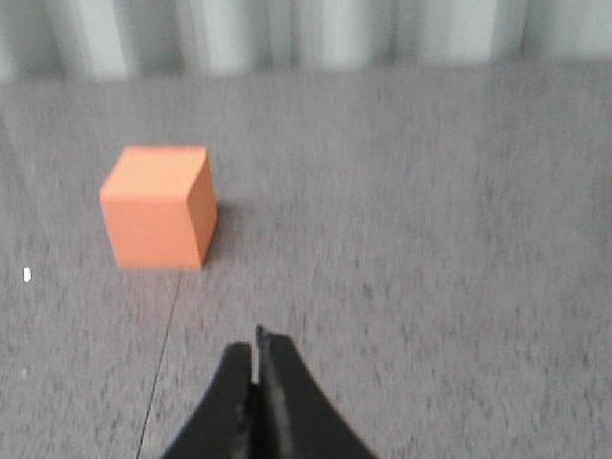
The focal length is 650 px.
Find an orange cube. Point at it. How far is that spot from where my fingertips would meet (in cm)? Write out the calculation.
Where the fingertips would meet: pixel (264, 389), depth ~ 11.7 cm
Orange cube: pixel (159, 200), depth ~ 42.1 cm
Ahead = object depth - fingertip depth = 42.1 - 11.7 = 30.4 cm
Right of the fingertips ~ -6.0 cm
Down from the fingertips ~ -3.7 cm
Total distance = sqrt(ahead**2 + right**2 + down**2) = sqrt(30.4**2 + (-6.0)**2 + (-3.7)**2) = 31.2 cm
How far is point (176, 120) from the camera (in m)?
0.635
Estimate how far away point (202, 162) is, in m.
0.452
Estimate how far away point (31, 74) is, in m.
0.760
